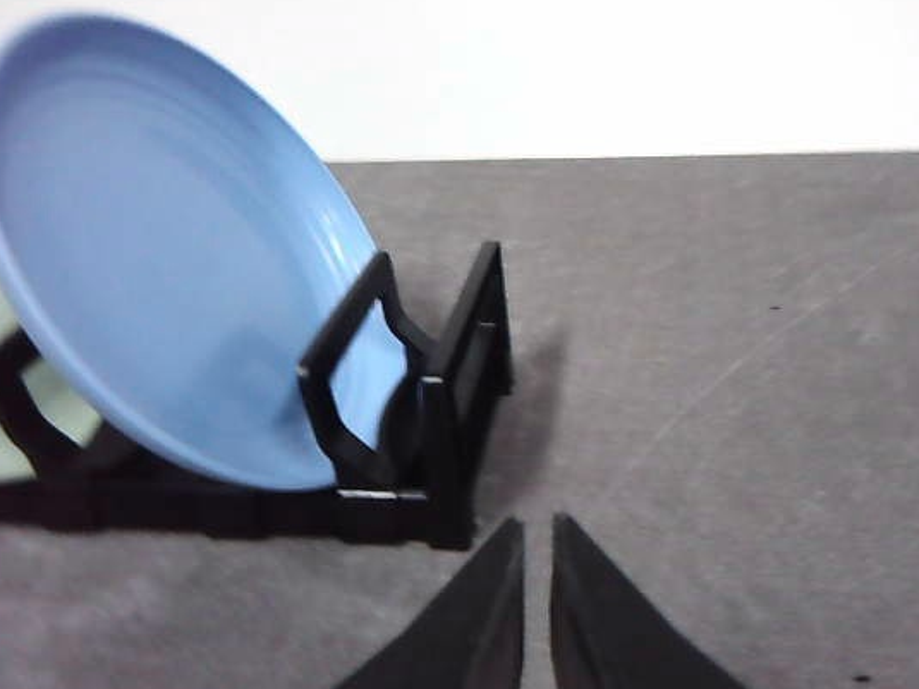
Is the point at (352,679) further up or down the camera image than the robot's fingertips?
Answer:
down
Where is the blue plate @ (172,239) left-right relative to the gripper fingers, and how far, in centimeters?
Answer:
left by 14.8
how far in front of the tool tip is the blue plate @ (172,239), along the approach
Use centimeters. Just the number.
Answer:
20.8
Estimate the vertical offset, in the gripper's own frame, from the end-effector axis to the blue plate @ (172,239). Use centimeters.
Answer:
up by 0.2
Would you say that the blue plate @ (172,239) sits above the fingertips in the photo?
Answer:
yes
